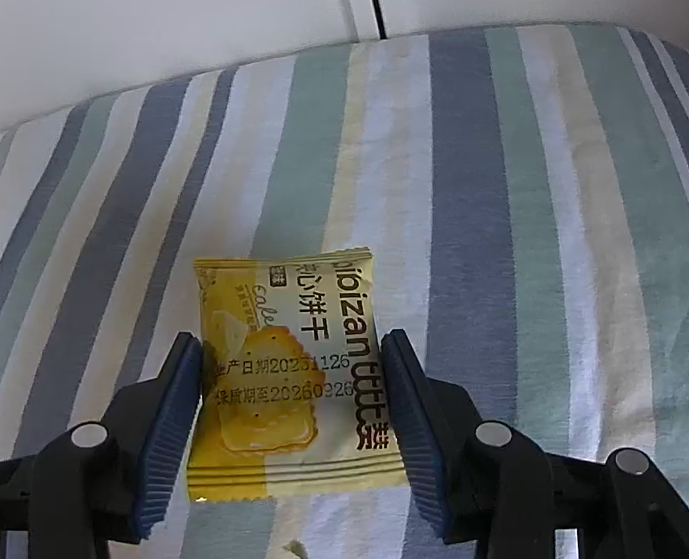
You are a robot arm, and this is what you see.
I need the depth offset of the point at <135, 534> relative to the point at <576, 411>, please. -0.069 m
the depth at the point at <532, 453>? 0.079 m
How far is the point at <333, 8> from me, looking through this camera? 0.228 m
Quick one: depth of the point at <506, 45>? 0.216 m
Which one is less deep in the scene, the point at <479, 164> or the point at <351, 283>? the point at <351, 283>
